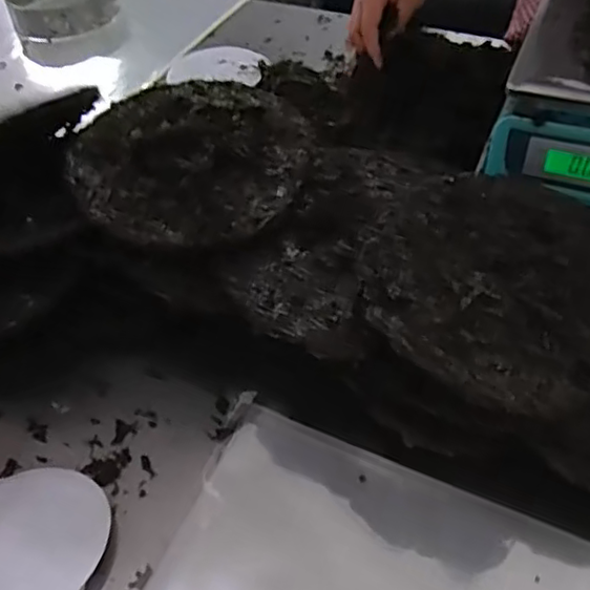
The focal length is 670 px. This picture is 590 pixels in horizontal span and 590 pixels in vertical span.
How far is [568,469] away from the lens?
45.2 centimetres

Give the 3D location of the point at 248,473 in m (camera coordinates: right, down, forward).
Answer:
(-0.037, 0.139, 0.523)

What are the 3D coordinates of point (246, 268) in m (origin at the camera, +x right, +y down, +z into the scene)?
(-0.037, -0.020, 0.496)

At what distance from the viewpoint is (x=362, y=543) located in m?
0.489

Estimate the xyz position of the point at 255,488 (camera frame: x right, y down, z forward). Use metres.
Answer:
(-0.031, 0.148, 0.514)

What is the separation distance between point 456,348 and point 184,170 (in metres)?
0.249

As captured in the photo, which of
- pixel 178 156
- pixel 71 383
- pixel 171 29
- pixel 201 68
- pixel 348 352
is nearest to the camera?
pixel 348 352

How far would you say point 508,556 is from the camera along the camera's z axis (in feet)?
1.559

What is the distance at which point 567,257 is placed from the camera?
466mm

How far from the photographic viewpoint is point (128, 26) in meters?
1.085

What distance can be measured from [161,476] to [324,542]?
0.141 m

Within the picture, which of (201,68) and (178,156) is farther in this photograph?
(201,68)

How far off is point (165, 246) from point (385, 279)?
0.166 m

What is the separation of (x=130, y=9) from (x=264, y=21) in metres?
0.244

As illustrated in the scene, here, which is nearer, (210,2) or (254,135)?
(254,135)

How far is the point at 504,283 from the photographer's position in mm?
453

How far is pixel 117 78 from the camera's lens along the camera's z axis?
107.5 cm

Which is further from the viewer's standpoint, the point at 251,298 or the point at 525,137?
the point at 525,137

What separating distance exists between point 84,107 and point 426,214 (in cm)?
37.1

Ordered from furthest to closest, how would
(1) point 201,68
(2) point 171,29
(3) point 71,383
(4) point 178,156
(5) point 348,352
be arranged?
(2) point 171,29
(1) point 201,68
(3) point 71,383
(4) point 178,156
(5) point 348,352

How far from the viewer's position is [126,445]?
555mm

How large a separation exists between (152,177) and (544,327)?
1.007 ft

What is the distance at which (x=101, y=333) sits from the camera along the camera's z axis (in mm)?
583
